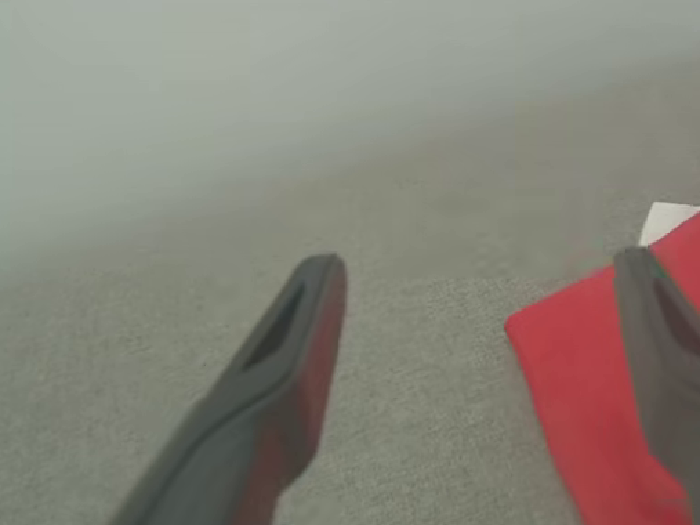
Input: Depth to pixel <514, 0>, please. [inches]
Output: The camera is 21 inches from pixel <514, 0>.
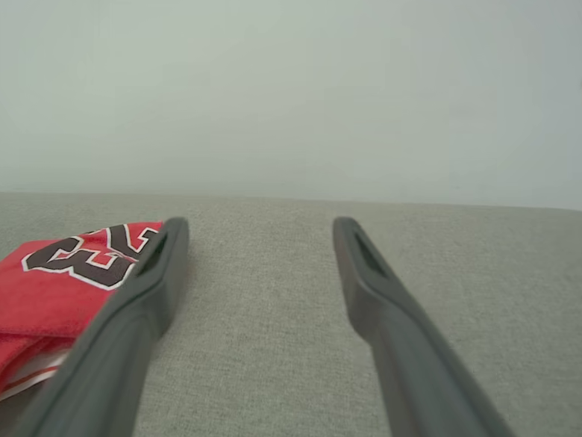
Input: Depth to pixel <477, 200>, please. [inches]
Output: The camera is 24 inches from pixel <477, 200>.
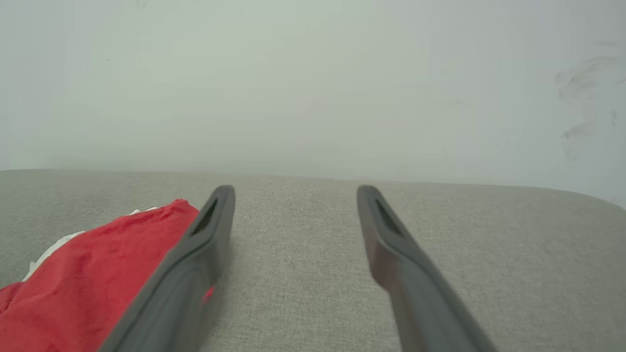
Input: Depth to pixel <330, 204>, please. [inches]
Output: The camera is 15 inches from pixel <330, 204>.
